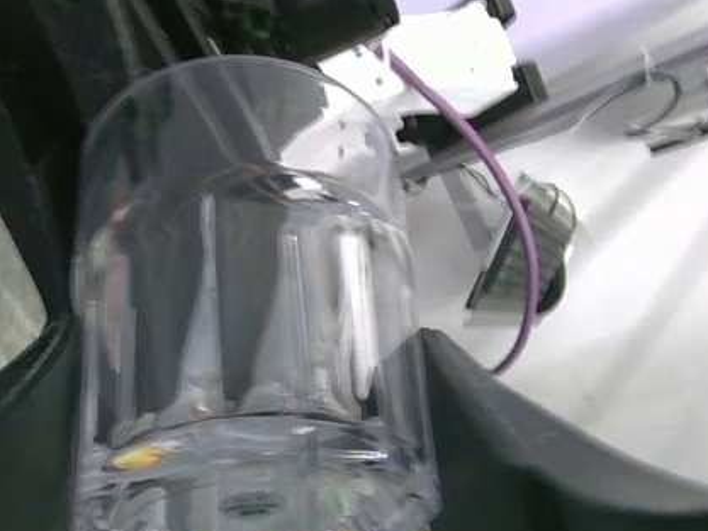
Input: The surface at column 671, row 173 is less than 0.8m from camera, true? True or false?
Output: False
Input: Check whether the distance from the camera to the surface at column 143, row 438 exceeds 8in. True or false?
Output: False
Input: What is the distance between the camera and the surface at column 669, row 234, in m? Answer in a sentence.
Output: In this image, the depth of the surface at column 669, row 234 is roughly 1.205m.
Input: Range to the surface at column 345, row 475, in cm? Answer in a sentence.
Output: Relative to the camera, the surface at column 345, row 475 sits at a depth of 10.7cm.
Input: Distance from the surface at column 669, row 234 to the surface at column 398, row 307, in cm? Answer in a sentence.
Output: The real-world distance between the surface at column 398, row 307 and the surface at column 669, row 234 is approximately 121.0cm.
